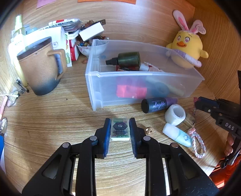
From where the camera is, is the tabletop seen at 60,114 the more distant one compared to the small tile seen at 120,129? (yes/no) yes
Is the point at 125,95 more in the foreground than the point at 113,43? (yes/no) yes
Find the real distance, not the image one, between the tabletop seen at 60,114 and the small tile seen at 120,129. 4.5 in
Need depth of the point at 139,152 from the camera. 2.6 in
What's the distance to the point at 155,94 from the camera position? 6.5 in
